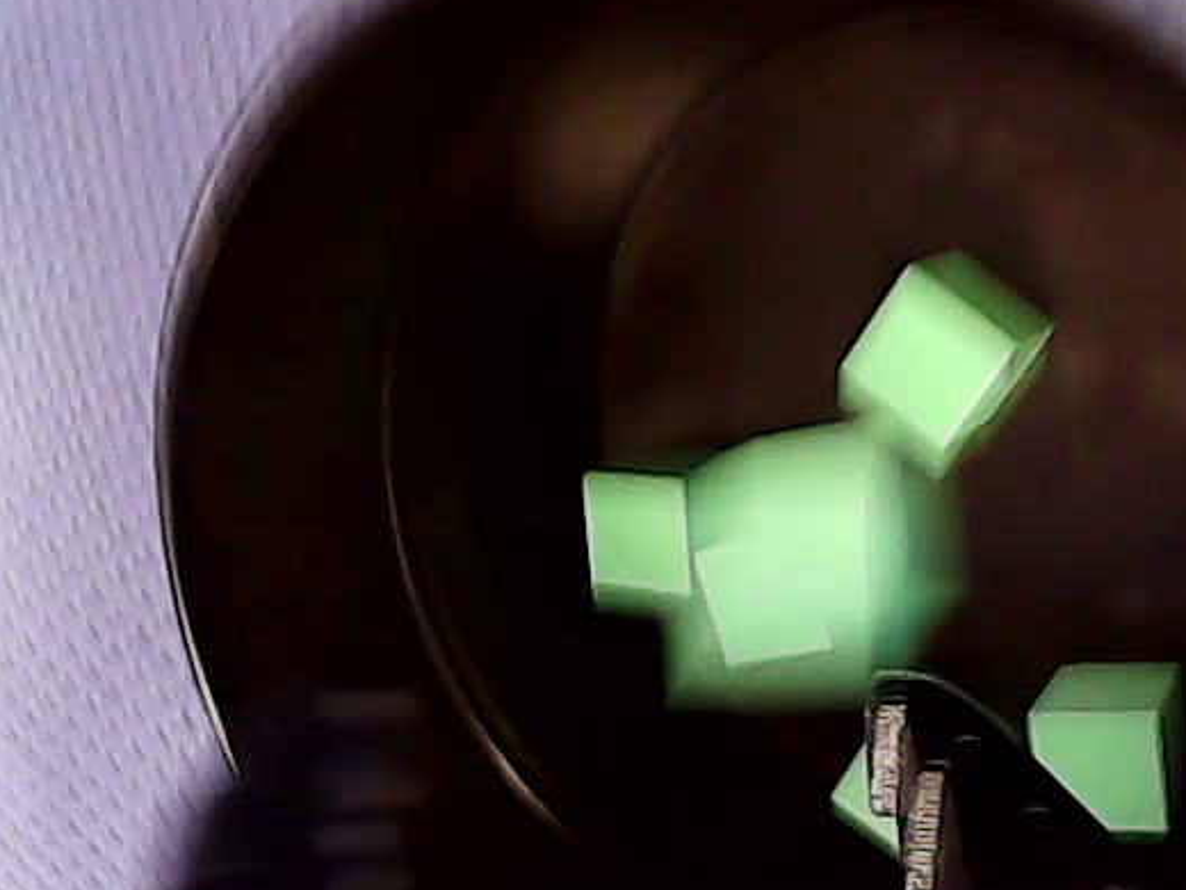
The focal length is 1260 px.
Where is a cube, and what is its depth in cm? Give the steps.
Location: (947, 352)
Endpoints: (891, 433), (998, 282)
Size in pixels = sqrt((998 - 891)^2 + (433 - 282)^2) = 185 px
True size: about 3.0 cm
Distance = focal length * true size / size in pixels = 1260 * 3.0 / 185 = 20.4 cm
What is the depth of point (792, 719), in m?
0.221
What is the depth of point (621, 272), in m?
0.223
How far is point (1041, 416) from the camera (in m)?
0.198
